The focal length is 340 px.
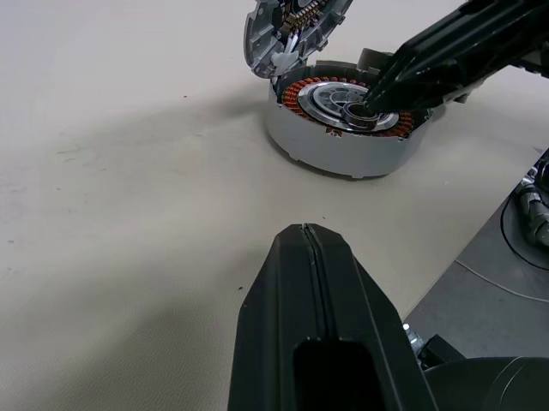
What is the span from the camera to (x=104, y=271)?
0.126 meters

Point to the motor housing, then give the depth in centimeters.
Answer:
[347, 120], 18.2 centimeters

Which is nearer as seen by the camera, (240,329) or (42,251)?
(240,329)

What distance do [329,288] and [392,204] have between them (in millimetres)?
120

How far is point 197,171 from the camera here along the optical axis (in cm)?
17.3

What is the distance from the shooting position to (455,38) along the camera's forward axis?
133 mm

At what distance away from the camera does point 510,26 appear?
126 millimetres

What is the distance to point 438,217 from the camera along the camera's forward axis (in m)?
0.169

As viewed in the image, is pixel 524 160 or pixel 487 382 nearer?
pixel 524 160

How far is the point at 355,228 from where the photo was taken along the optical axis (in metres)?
0.156

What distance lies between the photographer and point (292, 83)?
20.6cm

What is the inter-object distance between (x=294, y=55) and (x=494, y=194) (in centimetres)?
13.9

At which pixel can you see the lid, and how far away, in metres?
(292, 29), 0.177 metres

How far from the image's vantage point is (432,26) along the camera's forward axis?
5.79 inches

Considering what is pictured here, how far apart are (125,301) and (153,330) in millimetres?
16

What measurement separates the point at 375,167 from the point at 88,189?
142mm

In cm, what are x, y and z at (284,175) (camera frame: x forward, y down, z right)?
(18.0, -1.7, 0.5)

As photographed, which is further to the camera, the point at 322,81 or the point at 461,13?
the point at 322,81

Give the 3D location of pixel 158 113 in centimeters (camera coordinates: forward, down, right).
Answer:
(20.7, -5.8, -7.2)
